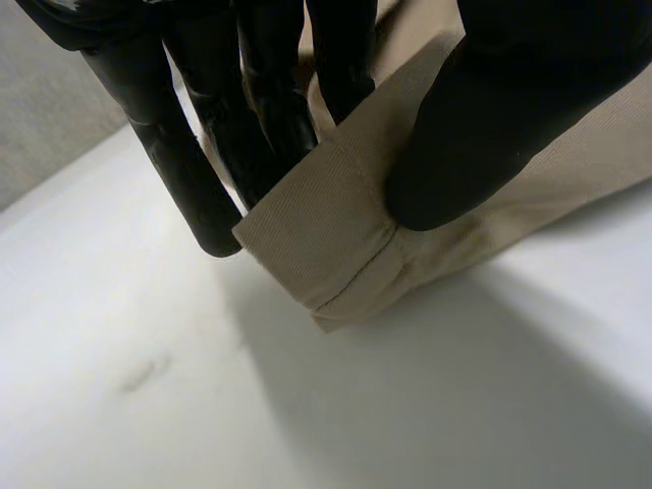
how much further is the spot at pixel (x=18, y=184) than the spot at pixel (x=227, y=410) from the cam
The gap is 46.2 centimeters.
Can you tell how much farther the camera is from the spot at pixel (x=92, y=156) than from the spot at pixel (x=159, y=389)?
It's 41.1 centimeters farther away.
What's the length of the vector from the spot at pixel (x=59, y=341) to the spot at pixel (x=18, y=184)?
Approximately 51.7 centimeters.
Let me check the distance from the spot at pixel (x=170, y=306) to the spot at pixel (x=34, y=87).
Somewhere around 55.4 centimeters.
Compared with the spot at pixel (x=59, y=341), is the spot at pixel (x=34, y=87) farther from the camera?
yes
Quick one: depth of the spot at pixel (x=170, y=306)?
Maybe 20.7 centimeters.
